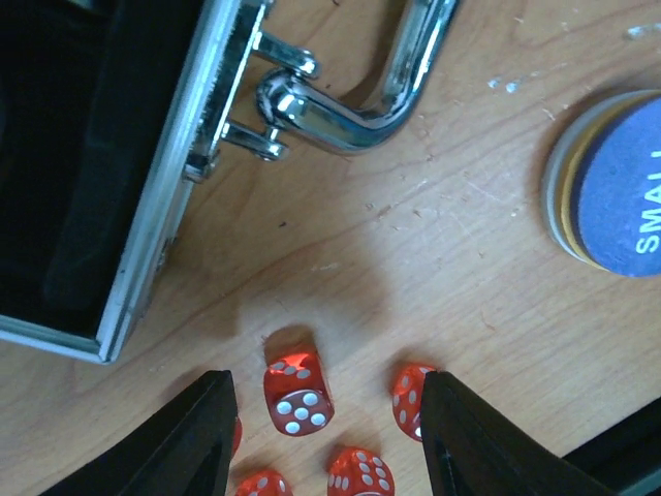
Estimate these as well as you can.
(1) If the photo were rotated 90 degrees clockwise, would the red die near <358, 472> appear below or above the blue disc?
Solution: Above.
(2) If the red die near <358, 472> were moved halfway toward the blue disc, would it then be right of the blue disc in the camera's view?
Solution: No.
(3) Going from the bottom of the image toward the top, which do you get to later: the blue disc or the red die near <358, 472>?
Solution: The blue disc.
